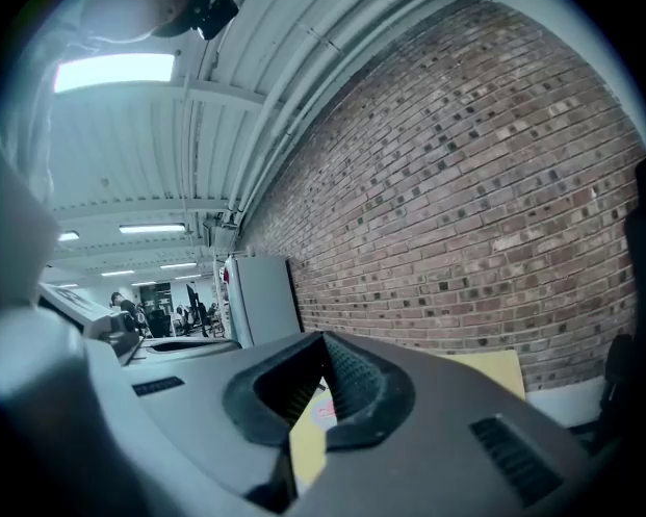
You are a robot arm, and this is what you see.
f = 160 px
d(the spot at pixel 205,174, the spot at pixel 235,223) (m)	1.00
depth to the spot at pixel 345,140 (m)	0.91
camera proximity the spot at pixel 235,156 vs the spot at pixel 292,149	spot at pixel 292,149
